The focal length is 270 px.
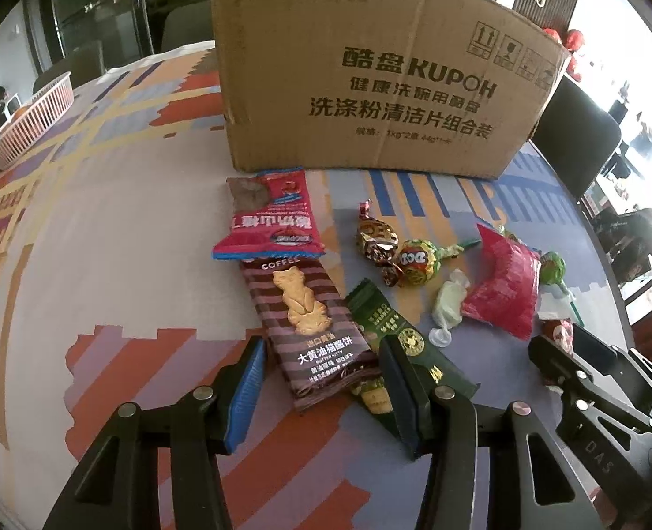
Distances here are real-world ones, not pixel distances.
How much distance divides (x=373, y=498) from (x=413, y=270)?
121 millimetres

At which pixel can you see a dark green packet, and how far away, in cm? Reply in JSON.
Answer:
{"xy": [418, 345], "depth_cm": 12.5}

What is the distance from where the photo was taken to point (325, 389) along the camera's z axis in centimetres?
10.6

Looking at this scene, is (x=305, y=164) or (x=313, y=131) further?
(x=305, y=164)

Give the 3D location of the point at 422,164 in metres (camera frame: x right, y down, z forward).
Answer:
(0.075, -0.078, 0.191)

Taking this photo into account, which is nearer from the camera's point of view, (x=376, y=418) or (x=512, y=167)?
(x=376, y=418)

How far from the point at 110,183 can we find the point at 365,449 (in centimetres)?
27.4

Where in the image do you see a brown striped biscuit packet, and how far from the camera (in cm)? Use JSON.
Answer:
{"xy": [309, 321], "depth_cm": 12.0}

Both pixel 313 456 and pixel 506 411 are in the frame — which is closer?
pixel 506 411

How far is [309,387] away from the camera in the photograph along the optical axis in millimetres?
103

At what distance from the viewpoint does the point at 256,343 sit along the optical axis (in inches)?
4.32

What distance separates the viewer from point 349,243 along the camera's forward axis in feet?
0.536

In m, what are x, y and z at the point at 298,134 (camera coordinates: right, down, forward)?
(-0.017, -0.083, 0.158)

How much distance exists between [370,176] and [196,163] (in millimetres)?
138

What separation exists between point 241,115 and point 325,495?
20.9 centimetres

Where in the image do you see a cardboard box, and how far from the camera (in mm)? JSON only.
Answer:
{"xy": [380, 77], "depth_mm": 125}

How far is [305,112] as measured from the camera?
0.143 meters

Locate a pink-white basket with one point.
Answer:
(29,118)

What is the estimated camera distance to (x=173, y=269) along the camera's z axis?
5.68 inches

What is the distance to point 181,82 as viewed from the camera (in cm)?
28.1

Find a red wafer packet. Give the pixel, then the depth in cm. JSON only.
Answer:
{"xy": [273, 219], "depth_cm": 14.4}

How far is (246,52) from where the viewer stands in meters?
0.103
